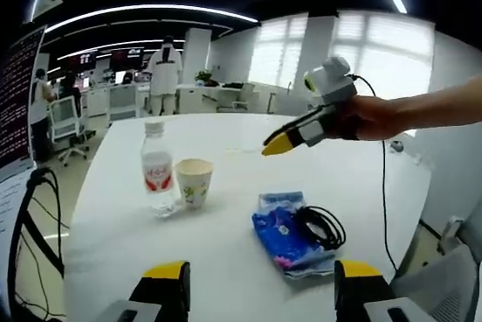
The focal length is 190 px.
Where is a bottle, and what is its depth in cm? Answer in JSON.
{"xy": [157, 180], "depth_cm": 26.6}
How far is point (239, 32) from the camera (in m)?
4.292
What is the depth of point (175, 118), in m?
0.877
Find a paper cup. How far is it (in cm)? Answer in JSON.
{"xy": [189, 180], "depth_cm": 31.0}
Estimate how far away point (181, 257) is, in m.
0.251
